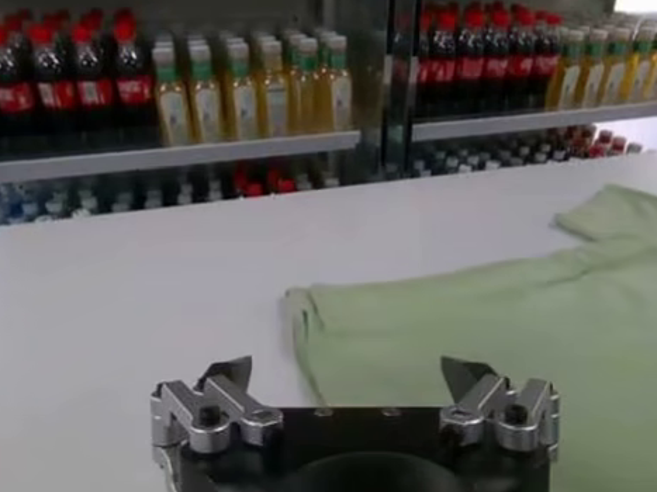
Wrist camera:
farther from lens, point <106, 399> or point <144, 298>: point <144, 298>
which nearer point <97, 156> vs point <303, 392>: point <303, 392>
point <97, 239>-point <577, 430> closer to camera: point <577, 430>
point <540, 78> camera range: 1170 mm
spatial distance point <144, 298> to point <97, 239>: 130 mm
